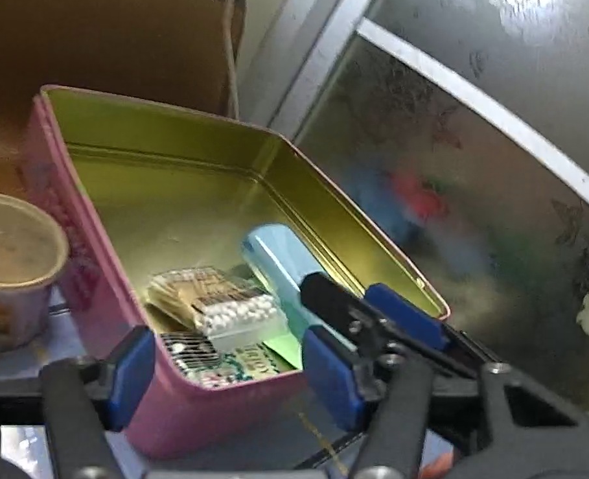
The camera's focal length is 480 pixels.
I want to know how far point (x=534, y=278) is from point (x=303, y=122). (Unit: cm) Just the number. 37.5
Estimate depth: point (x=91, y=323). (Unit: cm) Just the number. 26.3
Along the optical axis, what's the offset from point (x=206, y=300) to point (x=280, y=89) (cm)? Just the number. 36.1
